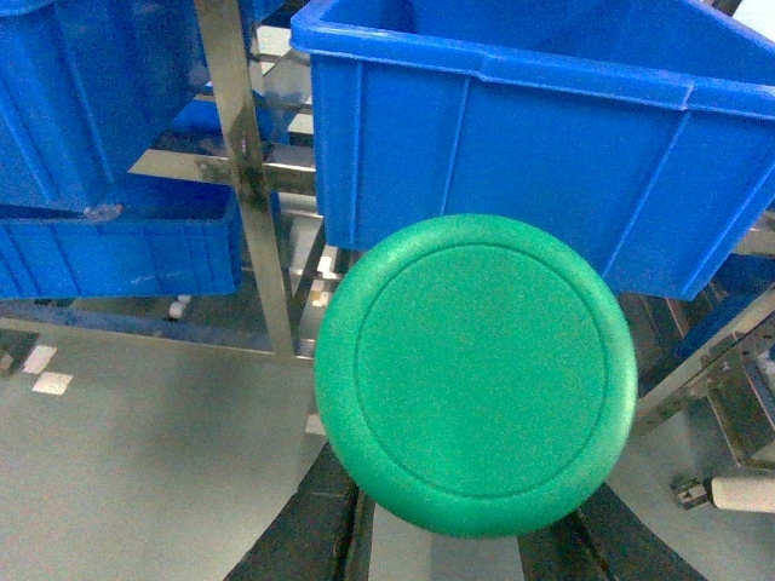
Comparing how far the green button and the blue bin are from the camera, the farther is the blue bin.
The green button has a width of 42mm.
